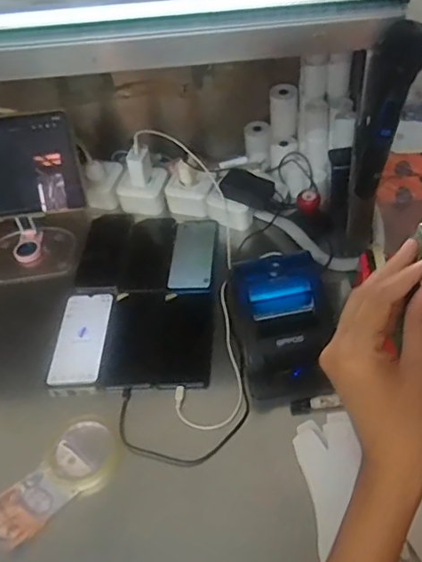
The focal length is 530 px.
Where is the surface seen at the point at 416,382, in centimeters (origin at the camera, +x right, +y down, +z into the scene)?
(12.5, 6.1, 31.8)

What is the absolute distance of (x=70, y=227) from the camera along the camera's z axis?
38.73 inches

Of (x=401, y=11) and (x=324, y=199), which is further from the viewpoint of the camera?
(x=324, y=199)

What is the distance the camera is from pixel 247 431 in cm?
69.8

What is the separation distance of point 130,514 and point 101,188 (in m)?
0.535

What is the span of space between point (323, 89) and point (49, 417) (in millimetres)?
695

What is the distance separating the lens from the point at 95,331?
82.3 centimetres

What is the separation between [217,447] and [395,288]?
16.79 inches

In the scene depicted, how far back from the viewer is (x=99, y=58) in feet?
2.024

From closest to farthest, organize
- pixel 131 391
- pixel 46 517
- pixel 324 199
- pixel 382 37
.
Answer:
pixel 382 37 → pixel 46 517 → pixel 131 391 → pixel 324 199

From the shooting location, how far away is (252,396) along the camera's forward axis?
727 mm

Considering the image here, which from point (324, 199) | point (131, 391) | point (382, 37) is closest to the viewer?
point (382, 37)

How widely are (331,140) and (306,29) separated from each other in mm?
319

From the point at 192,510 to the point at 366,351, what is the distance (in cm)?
45.5

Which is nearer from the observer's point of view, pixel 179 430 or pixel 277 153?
pixel 179 430

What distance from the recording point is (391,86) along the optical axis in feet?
1.904

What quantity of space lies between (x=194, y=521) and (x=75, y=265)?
1.714 ft

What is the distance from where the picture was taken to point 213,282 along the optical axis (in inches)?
34.07

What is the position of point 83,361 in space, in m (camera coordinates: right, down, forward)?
(-0.183, 0.116, 0.793)

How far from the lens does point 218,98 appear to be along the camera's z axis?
0.973 metres

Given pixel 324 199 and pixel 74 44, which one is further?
pixel 324 199

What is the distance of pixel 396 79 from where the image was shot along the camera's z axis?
578mm

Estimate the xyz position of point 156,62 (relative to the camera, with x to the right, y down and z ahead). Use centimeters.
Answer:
(-6.3, -25.7, 62.0)
